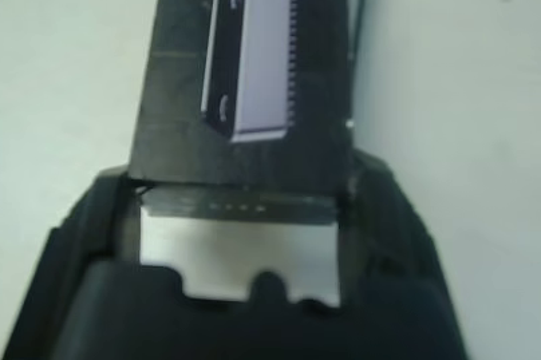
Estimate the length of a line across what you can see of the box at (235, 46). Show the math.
Physical size ≈ 5.0 cm
Opposite edges: (151, 45), (347, 49)
Apparent size = sqrt((347 - 151)^2 + (49 - 45)^2) = 196 px
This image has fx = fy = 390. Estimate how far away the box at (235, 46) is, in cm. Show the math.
Depth = focal length * physical size / apparent size = 390 * 5.0 / 196 = 9.9 cm
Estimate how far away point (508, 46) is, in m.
0.158
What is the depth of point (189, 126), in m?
0.094
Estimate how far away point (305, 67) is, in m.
0.098
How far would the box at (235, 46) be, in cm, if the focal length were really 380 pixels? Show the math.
Depth = focal length * physical size / apparent size = 380 * 5.0 / 196 = 9.7 cm
